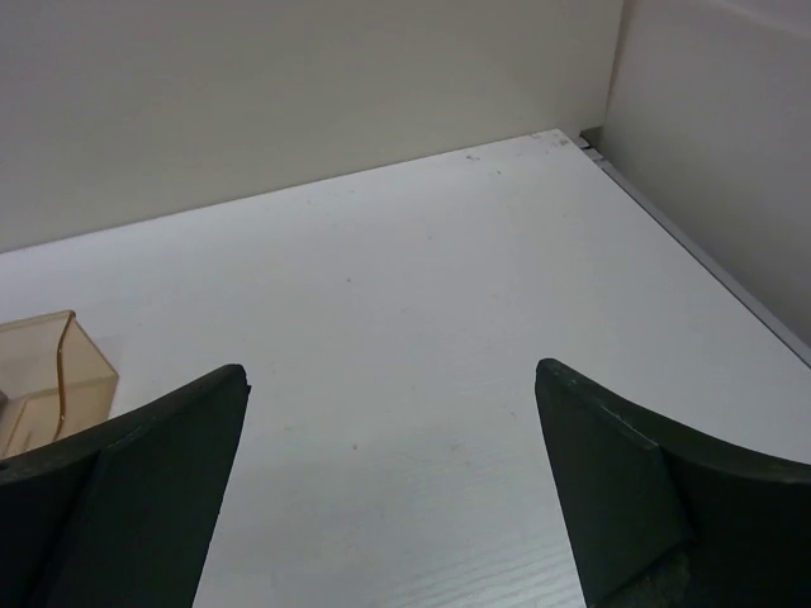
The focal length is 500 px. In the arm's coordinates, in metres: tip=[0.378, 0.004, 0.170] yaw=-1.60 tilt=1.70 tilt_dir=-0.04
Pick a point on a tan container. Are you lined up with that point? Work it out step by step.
Tan container: pixel (57, 379)
Where the gripper would land, going straight down: (435, 564)
Offset right in the picture ≈ -0.267 m
Offset up in the picture ≈ 0.132 m
Picture right, in the arm's axes = (cos(yaw), sin(yaw)) = (cos(-1.60), sin(-1.60)) = (-0.029, -1.000)
Picture up, in the arm's axes = (-sin(yaw), cos(yaw)) = (1.000, -0.029)
Move = offset right × picture right + offset up × picture up = -0.267 × (-0.029, -1.000) + 0.132 × (1.000, -0.029) = (0.140, 0.263) m
Goal = tip + move = (0.378, 0.004) + (0.140, 0.263) = (0.518, 0.267) m
Length of the move = √(0.140² + 0.263²) = 0.298 m
Lined up (within 0.02 m)? 0.298 ≥ 0.02, so no
